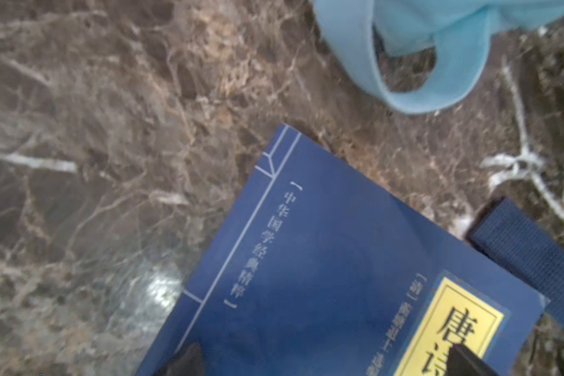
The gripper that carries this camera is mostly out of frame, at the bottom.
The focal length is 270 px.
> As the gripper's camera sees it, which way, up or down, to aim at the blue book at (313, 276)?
up
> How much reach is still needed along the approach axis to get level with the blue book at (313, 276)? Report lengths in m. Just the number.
0.021
